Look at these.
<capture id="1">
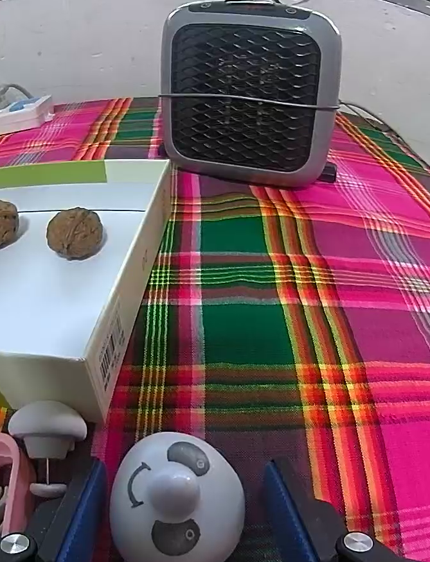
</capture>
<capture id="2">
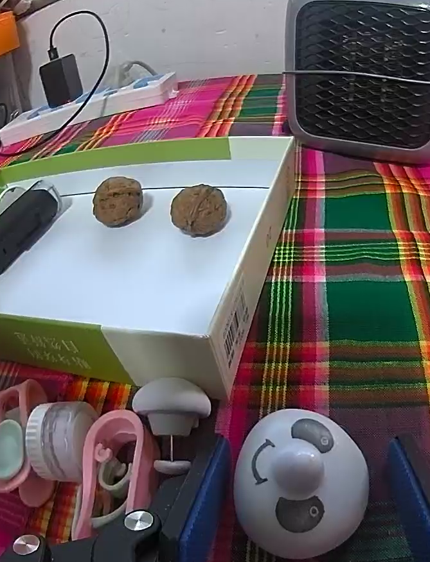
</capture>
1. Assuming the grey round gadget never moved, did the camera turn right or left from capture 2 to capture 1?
right
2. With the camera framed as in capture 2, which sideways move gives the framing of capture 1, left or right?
right
